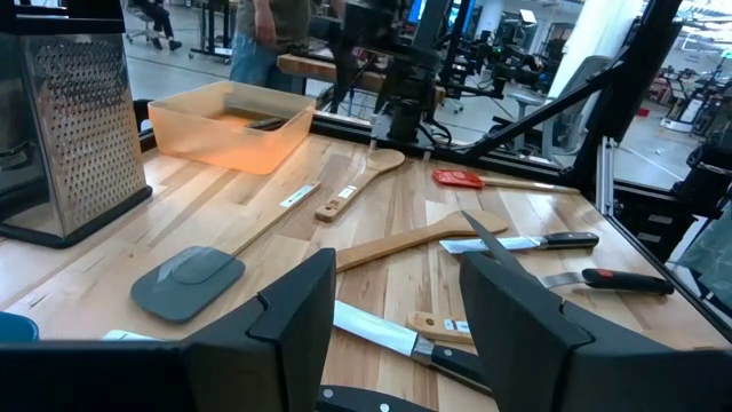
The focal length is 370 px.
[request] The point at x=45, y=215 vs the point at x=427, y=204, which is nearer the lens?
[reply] point at x=45, y=215
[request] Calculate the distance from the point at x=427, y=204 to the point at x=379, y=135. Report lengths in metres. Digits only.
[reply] 0.250
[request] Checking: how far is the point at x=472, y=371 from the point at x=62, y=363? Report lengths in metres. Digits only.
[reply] 0.286
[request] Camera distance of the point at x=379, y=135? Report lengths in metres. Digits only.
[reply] 0.753
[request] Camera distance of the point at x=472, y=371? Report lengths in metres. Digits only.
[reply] 0.277
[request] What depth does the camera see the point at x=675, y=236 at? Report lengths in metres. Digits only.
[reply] 0.768
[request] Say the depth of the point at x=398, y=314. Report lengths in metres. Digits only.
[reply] 0.336
